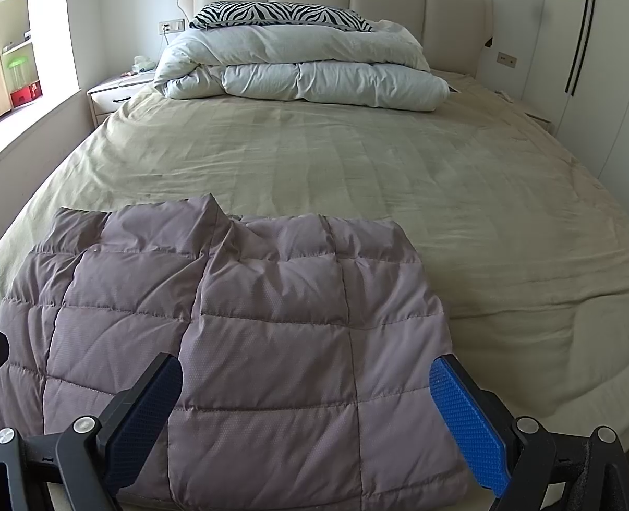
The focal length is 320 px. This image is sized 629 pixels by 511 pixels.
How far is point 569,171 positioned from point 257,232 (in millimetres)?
1267

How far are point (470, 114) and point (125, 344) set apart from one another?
1.46 m

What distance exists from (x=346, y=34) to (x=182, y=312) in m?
1.01

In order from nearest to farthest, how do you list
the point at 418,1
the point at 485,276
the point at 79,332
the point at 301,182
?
the point at 79,332, the point at 485,276, the point at 301,182, the point at 418,1

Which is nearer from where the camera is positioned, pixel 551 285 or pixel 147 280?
pixel 147 280

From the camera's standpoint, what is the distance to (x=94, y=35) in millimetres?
1427

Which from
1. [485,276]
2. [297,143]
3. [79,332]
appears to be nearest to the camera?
[79,332]

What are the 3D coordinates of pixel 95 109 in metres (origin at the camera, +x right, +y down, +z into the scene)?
(-1.373, -0.943, 1.549)

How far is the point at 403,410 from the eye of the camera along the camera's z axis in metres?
0.26

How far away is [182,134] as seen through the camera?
81.4cm

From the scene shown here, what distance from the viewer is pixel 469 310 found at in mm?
462

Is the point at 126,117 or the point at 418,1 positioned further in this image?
the point at 418,1

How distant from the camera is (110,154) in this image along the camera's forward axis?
0.73m

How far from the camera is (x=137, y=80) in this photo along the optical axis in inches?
60.31

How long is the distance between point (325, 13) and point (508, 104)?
1.26 meters

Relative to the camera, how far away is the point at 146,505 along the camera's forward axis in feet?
0.74

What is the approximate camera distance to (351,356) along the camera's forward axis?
0.986 ft

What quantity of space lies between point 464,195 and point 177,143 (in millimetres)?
743

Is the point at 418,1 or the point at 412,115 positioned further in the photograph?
the point at 418,1

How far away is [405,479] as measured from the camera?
22.5 centimetres

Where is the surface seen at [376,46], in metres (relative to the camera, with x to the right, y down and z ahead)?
(0.212, -0.696, 0.901)

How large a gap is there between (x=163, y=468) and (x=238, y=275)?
220 millimetres

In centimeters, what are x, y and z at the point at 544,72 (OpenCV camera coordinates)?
(176.0, -140.9, 169.8)
